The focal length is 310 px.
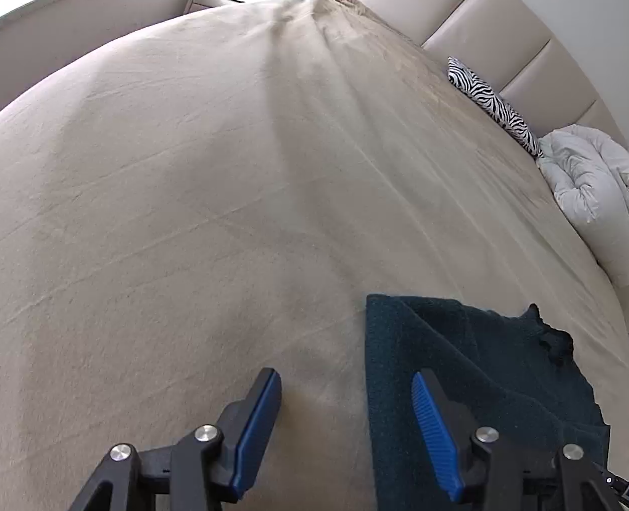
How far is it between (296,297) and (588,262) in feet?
3.484

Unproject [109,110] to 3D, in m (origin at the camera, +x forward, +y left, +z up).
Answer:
(0.155, 0.136, 0.100)

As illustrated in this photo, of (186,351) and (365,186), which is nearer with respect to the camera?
(186,351)

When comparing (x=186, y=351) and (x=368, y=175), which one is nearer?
(x=186, y=351)

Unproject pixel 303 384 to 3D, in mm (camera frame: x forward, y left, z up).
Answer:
(126, 6, -56)

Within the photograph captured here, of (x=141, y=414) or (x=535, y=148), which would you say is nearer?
(x=141, y=414)

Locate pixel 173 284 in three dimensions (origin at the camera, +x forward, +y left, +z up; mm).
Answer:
(123, 61, -11)

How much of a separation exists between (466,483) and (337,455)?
0.075m

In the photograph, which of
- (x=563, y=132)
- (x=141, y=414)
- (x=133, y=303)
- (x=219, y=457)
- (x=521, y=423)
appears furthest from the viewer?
(x=563, y=132)

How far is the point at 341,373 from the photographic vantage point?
5.42 inches

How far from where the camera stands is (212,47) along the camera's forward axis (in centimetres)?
25.7

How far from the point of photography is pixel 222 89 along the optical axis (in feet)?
0.704

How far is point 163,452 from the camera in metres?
0.063

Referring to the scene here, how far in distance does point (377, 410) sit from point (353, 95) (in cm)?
33.9

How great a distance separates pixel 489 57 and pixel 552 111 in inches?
17.75

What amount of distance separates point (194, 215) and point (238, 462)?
0.387ft

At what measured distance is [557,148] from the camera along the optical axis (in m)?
0.974

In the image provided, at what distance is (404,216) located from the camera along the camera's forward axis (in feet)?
0.786

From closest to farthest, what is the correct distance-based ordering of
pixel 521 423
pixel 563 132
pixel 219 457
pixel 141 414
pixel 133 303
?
pixel 219 457 < pixel 141 414 < pixel 133 303 < pixel 521 423 < pixel 563 132

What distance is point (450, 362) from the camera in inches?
6.45

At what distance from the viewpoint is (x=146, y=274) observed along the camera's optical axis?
11.9 centimetres

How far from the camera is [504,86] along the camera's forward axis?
121.1 cm

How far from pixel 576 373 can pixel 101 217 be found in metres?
0.485
